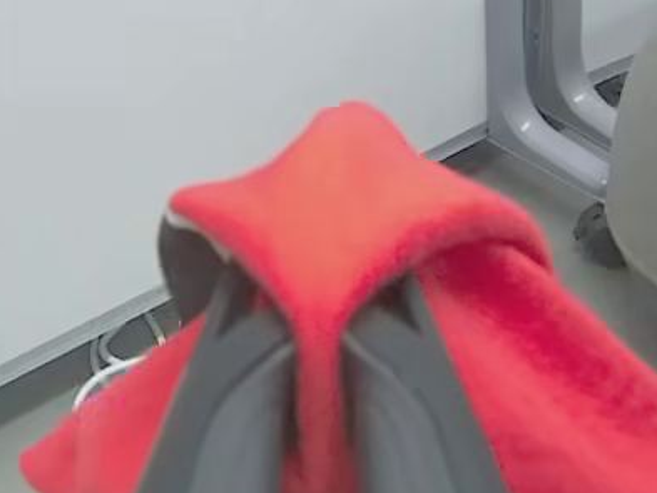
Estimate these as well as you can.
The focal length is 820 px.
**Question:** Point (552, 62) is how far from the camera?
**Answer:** Approx. 32.5 inches.

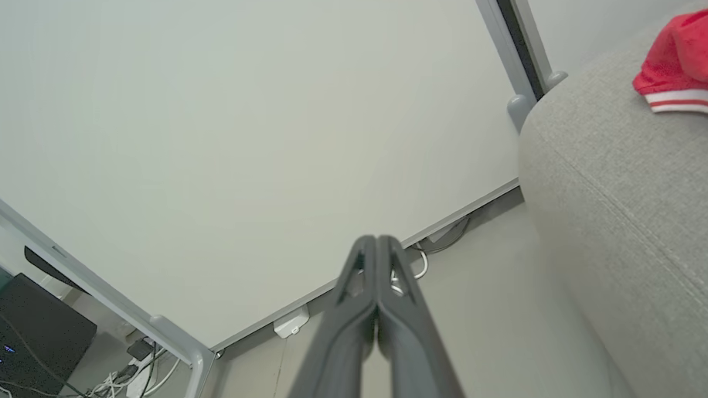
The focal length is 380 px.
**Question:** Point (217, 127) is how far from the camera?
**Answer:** Approx. 28.3 inches.

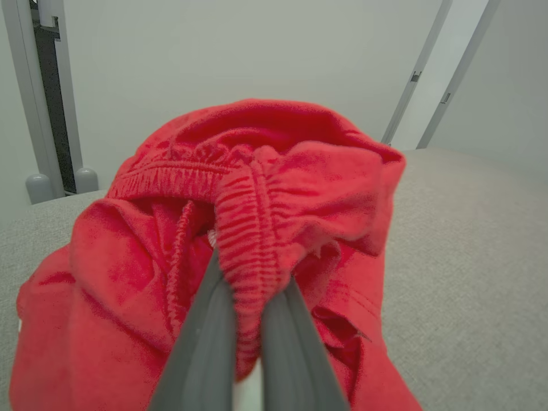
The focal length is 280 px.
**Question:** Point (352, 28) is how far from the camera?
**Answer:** Approx. 28.7 inches.

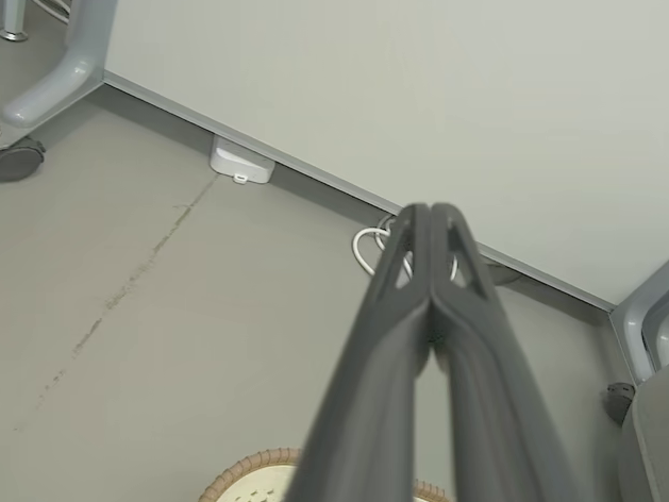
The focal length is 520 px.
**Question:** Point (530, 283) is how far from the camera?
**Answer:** Approx. 37.8 inches.

